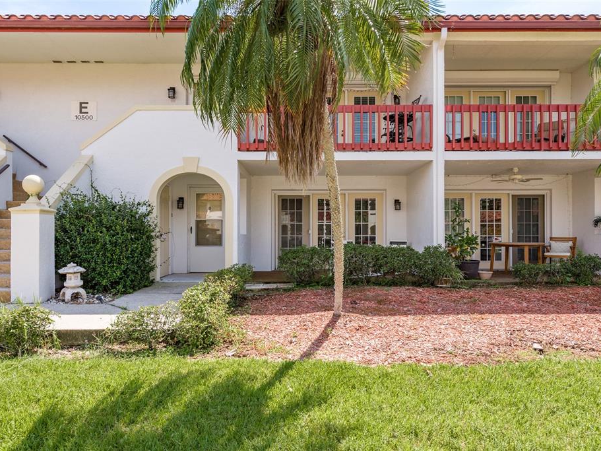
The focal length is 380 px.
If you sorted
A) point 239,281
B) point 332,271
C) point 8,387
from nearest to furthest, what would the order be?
point 8,387, point 239,281, point 332,271

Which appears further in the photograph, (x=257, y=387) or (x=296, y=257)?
(x=296, y=257)

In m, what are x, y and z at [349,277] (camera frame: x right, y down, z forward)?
(1.01, 1.07, 7.84)

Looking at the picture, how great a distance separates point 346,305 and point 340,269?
3.85ft

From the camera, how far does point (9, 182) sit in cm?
810

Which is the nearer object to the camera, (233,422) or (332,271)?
(233,422)

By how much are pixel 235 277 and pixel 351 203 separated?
557cm

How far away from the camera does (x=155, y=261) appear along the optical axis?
8.34 metres

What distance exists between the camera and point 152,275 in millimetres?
8355

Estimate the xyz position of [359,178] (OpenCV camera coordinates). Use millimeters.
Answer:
(1688, -1351, 10873)

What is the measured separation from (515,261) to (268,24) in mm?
10145

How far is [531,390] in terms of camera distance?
3.16m

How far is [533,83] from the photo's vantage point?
413 inches

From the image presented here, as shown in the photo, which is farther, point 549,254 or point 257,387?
point 549,254

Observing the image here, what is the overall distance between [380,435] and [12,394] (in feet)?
9.59

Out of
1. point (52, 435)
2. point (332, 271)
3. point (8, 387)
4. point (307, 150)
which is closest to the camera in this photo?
point (52, 435)

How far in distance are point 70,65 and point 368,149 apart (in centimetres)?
813

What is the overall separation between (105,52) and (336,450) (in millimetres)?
10252

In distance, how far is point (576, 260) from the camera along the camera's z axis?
8.17 m

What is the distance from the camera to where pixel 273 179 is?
1074 cm

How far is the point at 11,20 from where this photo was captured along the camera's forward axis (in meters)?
7.87

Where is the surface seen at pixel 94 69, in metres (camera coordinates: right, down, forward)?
(-5.49, -4.15, 9.90)

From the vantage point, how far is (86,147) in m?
8.19
